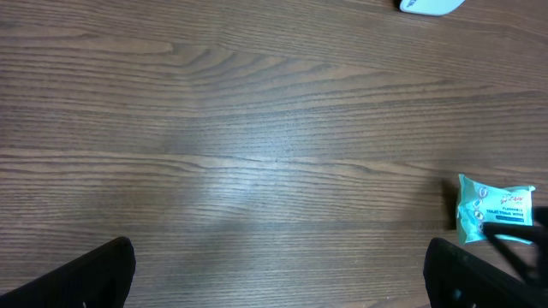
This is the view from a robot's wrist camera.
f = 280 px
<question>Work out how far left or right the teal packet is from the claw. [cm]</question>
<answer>It comes to 25.3 cm right.</answer>
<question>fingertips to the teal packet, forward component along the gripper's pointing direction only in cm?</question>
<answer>It's 19.7 cm.</answer>
